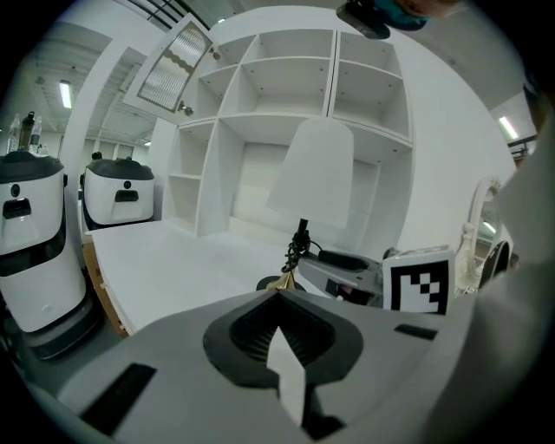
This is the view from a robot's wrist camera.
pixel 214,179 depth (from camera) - 53.3 cm
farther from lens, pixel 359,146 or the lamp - pixel 359,146
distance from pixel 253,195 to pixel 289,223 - 24.2 cm
